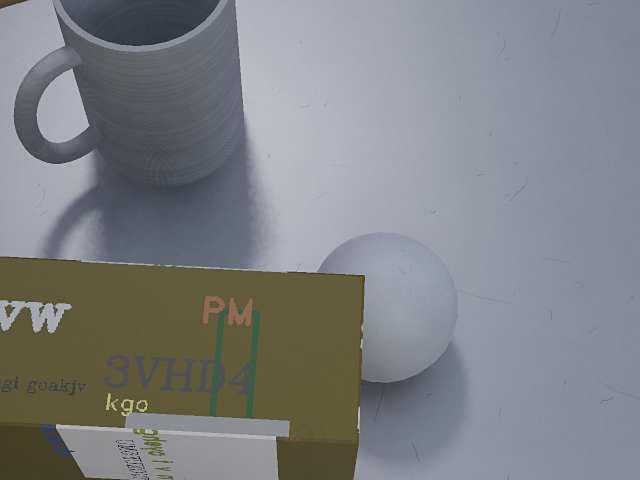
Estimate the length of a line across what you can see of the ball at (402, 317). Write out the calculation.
Real size ≈ 6.3 cm
Edges: (367, 234), (424, 368)
Size in the image = sqrt((424 - 367)^2 + (368 - 234)^2) = 146 px
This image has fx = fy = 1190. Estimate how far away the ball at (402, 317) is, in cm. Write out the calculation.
Depth = focal length * real size / size in the image = 1190 * 6.3 / 146 = 51.3 cm
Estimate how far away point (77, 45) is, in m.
0.504
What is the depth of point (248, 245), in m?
0.579
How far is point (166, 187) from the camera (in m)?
0.593
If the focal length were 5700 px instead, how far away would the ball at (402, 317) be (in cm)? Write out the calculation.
Depth = focal length * real size / size in the image = 5700 * 6.3 / 146 = 246.0 cm
